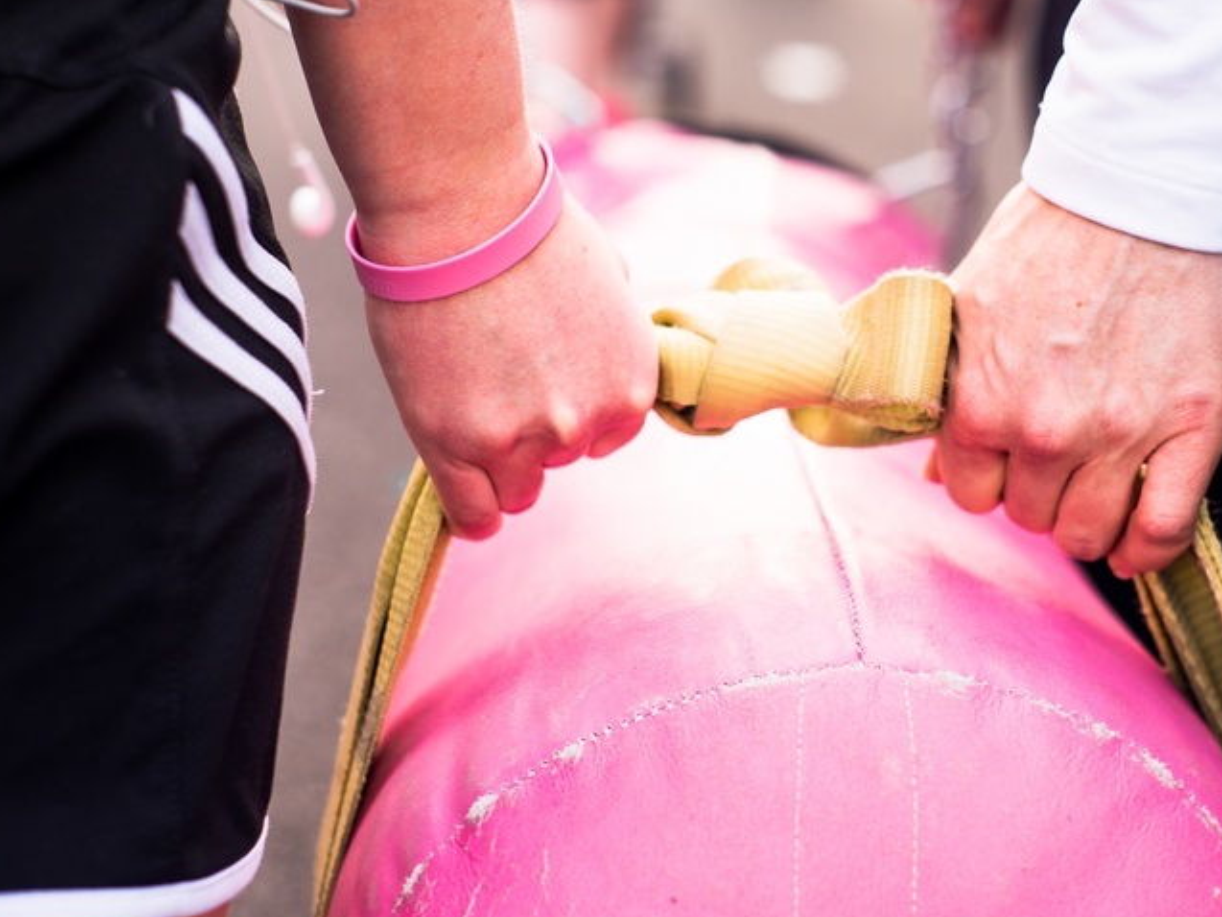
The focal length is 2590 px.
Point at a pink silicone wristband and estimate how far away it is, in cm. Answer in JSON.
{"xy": [472, 258], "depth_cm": 77.3}
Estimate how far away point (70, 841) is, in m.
0.66
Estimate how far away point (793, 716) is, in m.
0.73
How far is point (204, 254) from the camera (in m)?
0.68
